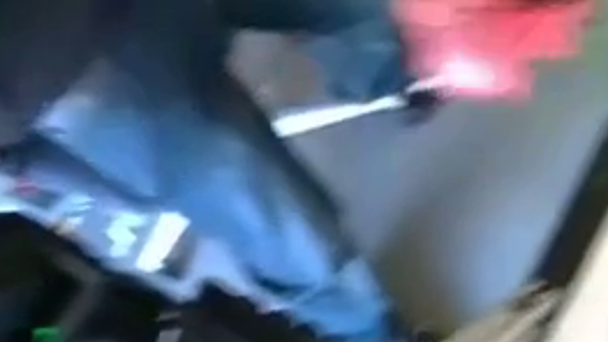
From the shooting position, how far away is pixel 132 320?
19.71 inches

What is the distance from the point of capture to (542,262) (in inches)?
15.70

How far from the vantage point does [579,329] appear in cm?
37.6

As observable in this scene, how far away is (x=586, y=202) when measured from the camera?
396 mm

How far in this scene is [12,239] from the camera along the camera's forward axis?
1.564 ft

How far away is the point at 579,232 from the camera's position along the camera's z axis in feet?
1.29
